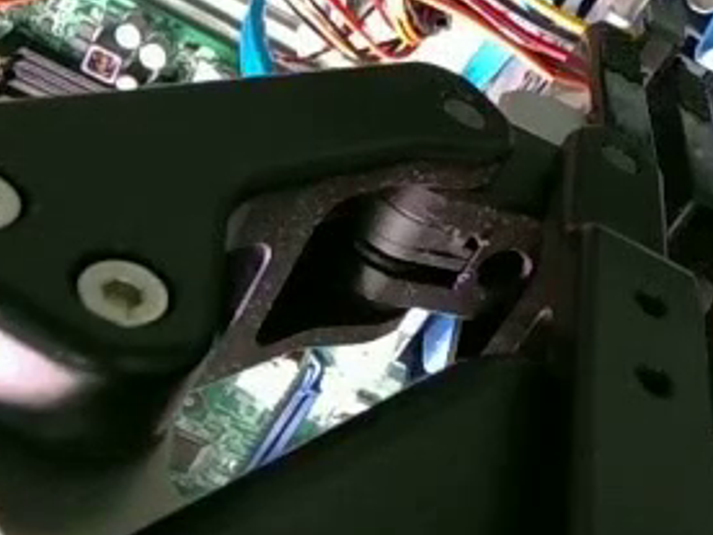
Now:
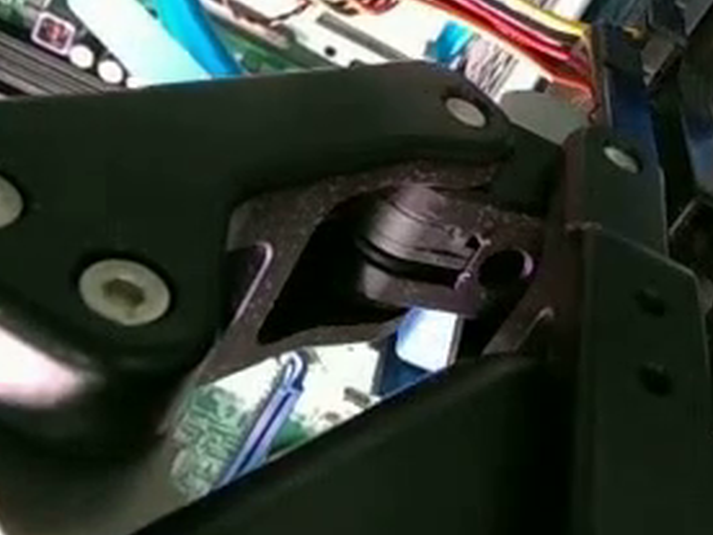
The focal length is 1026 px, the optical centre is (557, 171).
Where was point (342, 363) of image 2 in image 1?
[357, 366]
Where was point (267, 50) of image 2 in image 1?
hidden
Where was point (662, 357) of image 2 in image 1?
on the gripper
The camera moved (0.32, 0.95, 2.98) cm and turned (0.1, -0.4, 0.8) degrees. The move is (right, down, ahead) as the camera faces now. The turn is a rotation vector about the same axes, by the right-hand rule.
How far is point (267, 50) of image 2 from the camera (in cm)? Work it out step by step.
In image 1: hidden, so can't triangulate
Estimated depth ≈ 32.1 cm
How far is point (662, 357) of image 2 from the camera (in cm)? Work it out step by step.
In image 1: it moves with the camera, so can't triangulate
Estimated depth ≈ 8.7 cm
